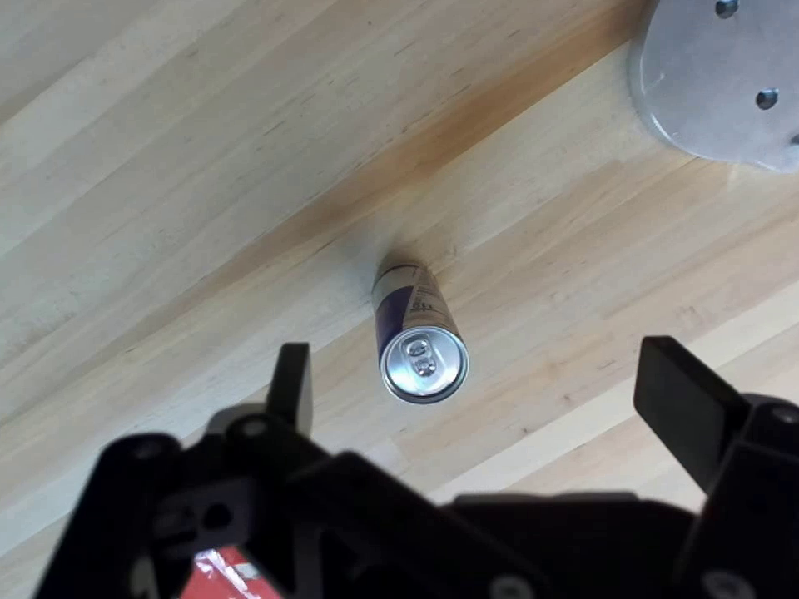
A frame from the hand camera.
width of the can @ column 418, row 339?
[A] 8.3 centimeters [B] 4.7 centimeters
B

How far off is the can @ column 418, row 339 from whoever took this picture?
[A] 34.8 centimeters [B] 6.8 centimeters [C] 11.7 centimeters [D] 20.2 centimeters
A

